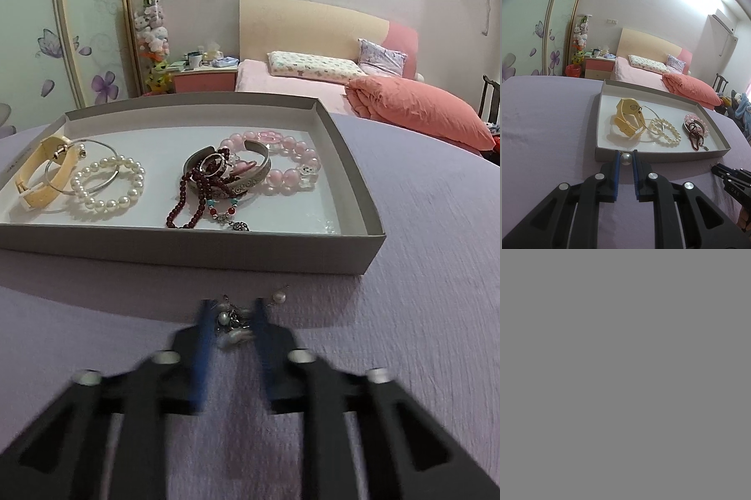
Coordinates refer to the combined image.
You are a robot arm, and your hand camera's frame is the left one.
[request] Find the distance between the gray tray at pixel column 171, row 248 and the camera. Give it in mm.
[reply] 130 millimeters
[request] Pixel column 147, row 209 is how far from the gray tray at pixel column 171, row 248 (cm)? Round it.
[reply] 6 centimeters
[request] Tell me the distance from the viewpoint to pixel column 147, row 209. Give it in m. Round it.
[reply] 0.18 meters
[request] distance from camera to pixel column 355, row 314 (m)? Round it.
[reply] 0.13 meters
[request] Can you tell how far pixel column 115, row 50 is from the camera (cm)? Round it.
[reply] 128 centimeters
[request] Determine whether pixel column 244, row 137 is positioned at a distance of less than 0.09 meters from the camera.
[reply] Nope
